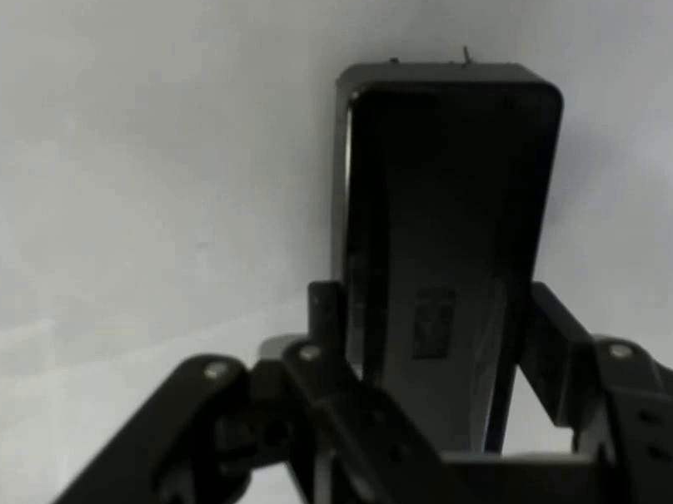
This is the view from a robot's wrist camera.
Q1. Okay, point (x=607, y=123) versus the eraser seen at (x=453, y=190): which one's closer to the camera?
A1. eraser seen at (x=453, y=190)

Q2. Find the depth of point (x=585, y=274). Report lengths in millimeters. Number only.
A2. 210

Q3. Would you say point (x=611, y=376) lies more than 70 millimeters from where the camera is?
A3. Yes

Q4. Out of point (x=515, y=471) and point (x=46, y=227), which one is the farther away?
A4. point (x=46, y=227)

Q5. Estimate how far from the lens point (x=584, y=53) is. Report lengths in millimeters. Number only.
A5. 182

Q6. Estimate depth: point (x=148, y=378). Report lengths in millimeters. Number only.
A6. 171

